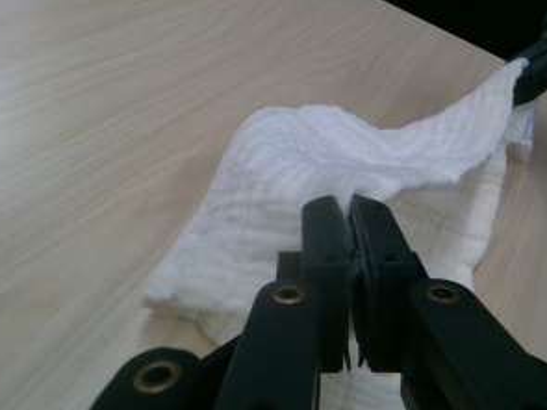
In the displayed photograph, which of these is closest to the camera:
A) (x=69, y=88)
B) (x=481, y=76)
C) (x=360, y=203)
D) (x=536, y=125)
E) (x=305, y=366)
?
(x=305, y=366)

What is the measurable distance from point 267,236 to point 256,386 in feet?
0.356

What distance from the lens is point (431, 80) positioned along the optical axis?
0.391m

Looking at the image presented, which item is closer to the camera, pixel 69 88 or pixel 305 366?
pixel 305 366

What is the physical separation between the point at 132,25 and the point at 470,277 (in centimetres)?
32.0

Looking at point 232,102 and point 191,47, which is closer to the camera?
point 232,102

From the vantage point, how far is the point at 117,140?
251 millimetres

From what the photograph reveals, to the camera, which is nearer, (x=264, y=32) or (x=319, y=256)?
(x=319, y=256)

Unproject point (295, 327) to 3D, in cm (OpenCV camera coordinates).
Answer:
(0.4, 1.9, 6.4)

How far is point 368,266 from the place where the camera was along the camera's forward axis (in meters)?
0.081

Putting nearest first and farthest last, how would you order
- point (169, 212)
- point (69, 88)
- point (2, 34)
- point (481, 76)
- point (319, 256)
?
point (319, 256) → point (169, 212) → point (69, 88) → point (2, 34) → point (481, 76)

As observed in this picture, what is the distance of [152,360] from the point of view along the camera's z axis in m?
0.061

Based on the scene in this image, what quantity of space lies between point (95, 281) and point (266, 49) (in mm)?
256

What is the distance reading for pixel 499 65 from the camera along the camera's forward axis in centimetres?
45.3

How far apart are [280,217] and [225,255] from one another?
3.1cm

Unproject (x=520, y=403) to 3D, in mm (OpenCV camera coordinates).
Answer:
(30, 24, 47)

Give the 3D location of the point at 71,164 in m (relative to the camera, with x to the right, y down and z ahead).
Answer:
(-0.112, -0.023, 0.232)

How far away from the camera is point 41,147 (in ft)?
0.773

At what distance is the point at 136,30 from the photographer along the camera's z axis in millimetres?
336

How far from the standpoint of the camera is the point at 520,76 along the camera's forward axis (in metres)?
0.236

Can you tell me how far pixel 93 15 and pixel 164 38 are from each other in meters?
0.058

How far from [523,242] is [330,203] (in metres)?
0.219

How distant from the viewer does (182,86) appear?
29.9cm
